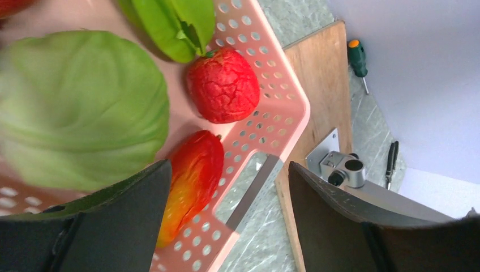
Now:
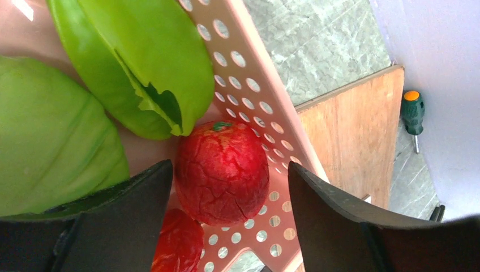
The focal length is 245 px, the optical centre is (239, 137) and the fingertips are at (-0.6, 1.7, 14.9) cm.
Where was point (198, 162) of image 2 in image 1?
[211, 80]
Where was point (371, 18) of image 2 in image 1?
out of view
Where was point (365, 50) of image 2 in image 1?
[313, 9]
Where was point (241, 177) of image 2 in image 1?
[240, 78]
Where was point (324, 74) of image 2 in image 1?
[286, 29]
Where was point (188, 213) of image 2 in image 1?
[214, 121]
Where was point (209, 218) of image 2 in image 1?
[232, 114]
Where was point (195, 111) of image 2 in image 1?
[206, 39]
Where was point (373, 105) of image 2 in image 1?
[326, 51]
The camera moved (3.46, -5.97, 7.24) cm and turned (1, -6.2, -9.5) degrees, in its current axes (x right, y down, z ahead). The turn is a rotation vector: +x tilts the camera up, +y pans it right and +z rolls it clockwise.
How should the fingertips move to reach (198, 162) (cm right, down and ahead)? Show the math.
Match in image 1: (211, 80)
Lens distortion: small
Corrected for the turn = (211, 80) rotated by (-1, 6.2, 9.5) degrees = (247, 83)
Shift in y = 83 - 162 = -79 px
Pixels from centre = 83 - 137 = -54 px
Depth = (focal length * move down - pixels from centre * move ahead) / shift = (245 * (-5.97) - (-54) * 7.24) / (-79) = (-1462.65 - (-390.96)) / (-79) = -1071.69 / (-79) = 13.6 cm
Right of the camera = (x - centre x) * depth / focal length = (198 - 239) * 13.6 / 245 = -2.3 cm
Down from the camera = (y - centre y) * depth / focal length = (162 - 137) * 13.6 / 245 = 1.4 cm
From the fingertips = (right, down, depth) - fingertips = (-2.3, 1.4, 13.6) - (-0.6, 1.7, 14.9) = (-1.7, -0.3, -1.3) cm
Between the fingers? maybe
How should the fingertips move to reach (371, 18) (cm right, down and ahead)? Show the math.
Match in image 1: out of view, so can't triangulate
Estimated depth ≈ 26.0 cm
Right of the camera ≈ 14.2 cm
Down from the camera ≈ -12.8 cm
From the fingertips = (right, down, depth) - fingertips = (14.2, -12.8, 26.0) - (-0.6, 1.7, 14.9) = (14.8, -14.5, 11.1) cm
Between the fingers? no
